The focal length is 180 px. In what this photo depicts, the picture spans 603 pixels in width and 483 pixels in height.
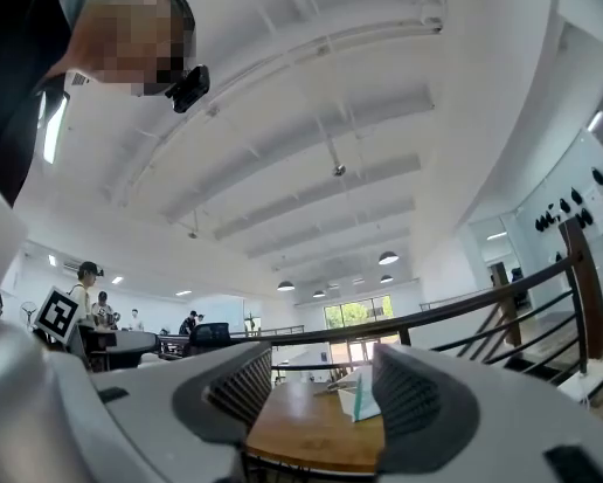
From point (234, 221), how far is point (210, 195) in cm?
139.6

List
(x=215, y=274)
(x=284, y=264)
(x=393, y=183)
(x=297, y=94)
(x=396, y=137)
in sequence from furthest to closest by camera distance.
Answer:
(x=284, y=264) > (x=215, y=274) > (x=393, y=183) > (x=396, y=137) > (x=297, y=94)

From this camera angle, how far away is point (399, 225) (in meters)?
5.152

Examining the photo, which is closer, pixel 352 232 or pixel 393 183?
pixel 393 183

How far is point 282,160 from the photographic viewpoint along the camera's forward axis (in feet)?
9.328

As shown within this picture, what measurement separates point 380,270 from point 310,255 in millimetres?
2644

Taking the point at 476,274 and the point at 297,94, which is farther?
the point at 476,274

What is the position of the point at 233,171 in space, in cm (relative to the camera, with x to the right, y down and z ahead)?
(-127.7, -130.8, 311.4)

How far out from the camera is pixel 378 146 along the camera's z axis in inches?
114.85

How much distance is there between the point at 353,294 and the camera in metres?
6.022

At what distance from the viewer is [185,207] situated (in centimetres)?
360.9

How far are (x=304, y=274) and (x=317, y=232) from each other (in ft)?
7.228

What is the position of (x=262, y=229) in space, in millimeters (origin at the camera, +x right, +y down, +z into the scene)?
(-1129, -342, 5050)

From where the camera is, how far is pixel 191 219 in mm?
4050

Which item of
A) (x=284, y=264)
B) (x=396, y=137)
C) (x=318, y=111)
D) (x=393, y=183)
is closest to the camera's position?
(x=318, y=111)

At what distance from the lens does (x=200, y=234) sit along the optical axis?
4.647m

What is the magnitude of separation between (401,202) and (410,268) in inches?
99.97

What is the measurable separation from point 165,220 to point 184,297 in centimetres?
257.9

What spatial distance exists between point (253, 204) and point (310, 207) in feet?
4.573

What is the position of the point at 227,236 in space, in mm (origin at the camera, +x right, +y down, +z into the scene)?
(-2130, -149, 4911)

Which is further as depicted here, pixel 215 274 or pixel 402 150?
pixel 215 274

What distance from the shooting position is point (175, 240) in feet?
13.698

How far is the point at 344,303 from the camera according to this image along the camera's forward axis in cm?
608.5
